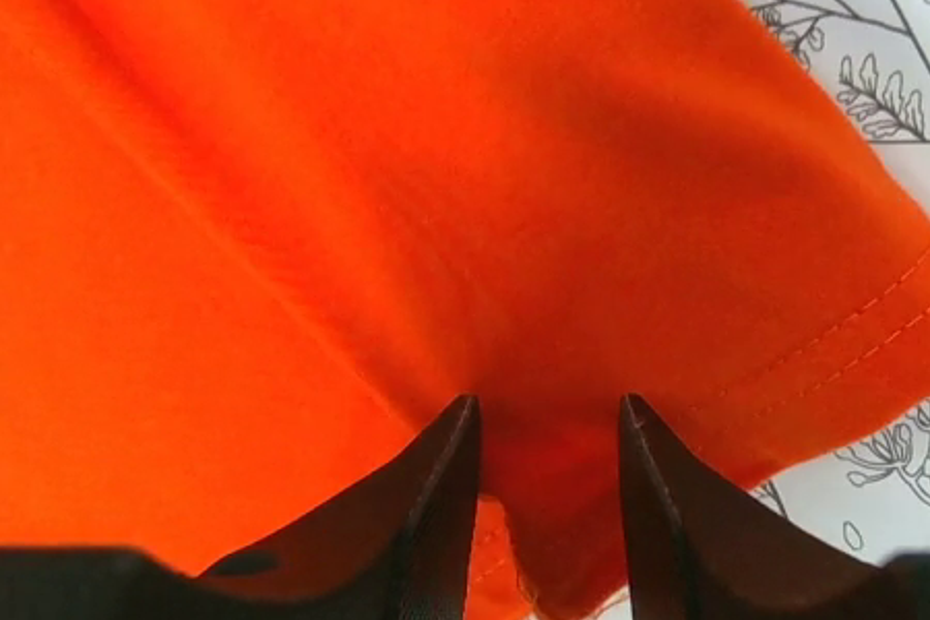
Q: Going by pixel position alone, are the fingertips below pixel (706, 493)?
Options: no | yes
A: no
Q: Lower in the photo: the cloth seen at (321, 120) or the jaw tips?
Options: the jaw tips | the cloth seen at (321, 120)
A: the jaw tips
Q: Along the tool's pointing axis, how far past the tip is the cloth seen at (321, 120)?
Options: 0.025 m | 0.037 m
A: 0.037 m
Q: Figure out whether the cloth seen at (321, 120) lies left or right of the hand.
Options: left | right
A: left
